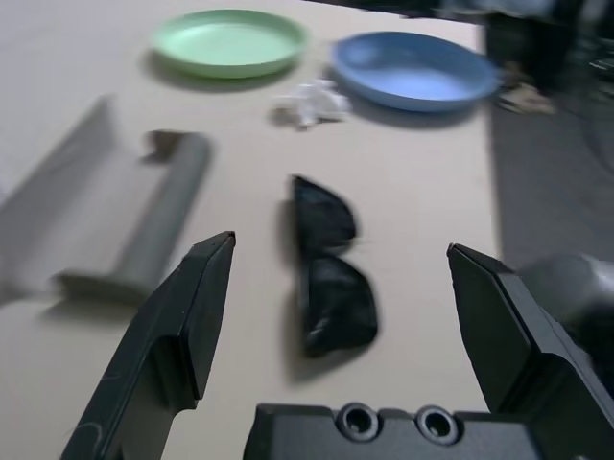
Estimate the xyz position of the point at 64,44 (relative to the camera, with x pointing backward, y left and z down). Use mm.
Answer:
(-482, 310, -243)

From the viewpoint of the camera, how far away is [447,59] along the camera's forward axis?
1.566 feet

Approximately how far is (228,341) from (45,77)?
1.337 ft

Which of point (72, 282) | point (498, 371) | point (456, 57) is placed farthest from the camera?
point (456, 57)

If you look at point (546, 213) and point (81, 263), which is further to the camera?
point (546, 213)

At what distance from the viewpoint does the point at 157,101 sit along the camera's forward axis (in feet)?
1.29

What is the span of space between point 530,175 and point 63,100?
5.084 feet

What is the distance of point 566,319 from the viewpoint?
0.37m

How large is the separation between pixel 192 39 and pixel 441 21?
0.38m

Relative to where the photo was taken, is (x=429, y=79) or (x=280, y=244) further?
(x=429, y=79)

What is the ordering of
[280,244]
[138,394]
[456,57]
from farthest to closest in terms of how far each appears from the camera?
1. [456,57]
2. [280,244]
3. [138,394]

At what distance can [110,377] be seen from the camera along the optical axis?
6.8 centimetres

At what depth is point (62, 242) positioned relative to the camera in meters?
0.26

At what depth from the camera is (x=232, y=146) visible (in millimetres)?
355

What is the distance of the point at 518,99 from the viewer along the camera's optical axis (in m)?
1.82

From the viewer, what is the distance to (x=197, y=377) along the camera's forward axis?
0.286 feet

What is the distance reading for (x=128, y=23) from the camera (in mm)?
521

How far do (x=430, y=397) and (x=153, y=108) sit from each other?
36.0 cm

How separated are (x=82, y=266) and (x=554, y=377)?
0.870 feet

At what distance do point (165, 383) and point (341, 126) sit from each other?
340 mm

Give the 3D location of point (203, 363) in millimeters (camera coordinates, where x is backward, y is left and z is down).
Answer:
(-93, 25, 32)

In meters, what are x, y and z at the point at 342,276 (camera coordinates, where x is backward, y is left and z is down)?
(-0.240, -0.022, 0.027)

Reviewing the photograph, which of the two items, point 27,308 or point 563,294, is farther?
point 563,294
